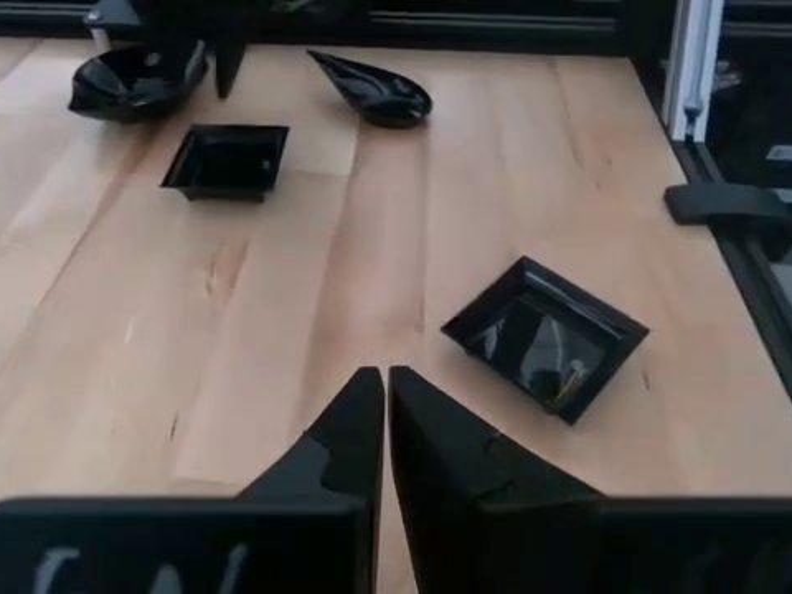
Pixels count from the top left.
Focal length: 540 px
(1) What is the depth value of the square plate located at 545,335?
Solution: As far as I can tell, the square plate located at 545,335 is 22.2 cm from the camera.
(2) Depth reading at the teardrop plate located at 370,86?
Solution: The z-distance from the camera to the teardrop plate located at 370,86 is 35.5 cm.
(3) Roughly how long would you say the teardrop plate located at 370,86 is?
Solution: Measured end to end, the teardrop plate located at 370,86 is approximately 7.5 cm.
